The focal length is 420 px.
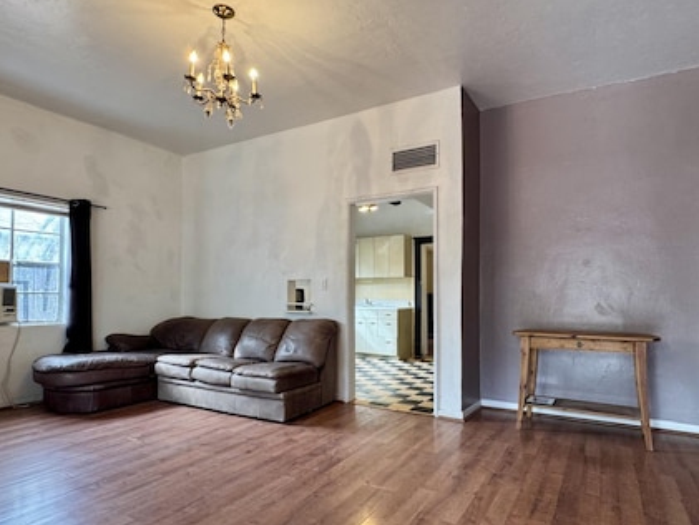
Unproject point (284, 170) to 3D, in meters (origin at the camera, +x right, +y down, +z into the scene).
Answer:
(-0.74, -1.05, 4.93)

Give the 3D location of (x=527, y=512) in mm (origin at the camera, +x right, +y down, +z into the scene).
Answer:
(909, 1280, 2029)

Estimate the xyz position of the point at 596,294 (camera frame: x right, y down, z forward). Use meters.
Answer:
(2.20, 0.30, 3.63)

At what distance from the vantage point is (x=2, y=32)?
3170 mm

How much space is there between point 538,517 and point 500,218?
9.17ft

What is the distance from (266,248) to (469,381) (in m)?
2.75

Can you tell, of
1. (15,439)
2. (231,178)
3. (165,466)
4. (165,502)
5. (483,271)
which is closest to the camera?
(165,502)

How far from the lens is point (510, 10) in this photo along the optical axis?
280 cm

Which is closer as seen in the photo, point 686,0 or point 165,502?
point 165,502

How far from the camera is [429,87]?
3883 millimetres

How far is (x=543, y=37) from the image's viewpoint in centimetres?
308

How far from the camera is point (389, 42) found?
3.19 m

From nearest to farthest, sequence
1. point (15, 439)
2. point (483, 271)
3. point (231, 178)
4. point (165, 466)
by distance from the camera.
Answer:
1. point (165, 466)
2. point (15, 439)
3. point (483, 271)
4. point (231, 178)

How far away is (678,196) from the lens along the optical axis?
338cm

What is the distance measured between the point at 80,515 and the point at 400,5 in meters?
3.45

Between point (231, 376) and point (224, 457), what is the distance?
1.09 meters

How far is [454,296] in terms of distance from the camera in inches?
147

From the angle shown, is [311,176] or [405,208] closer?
[311,176]

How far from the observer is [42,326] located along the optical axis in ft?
14.4

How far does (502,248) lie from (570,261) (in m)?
0.62

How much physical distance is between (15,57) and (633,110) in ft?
16.8

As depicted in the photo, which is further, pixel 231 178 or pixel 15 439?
pixel 231 178

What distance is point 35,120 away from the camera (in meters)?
4.44
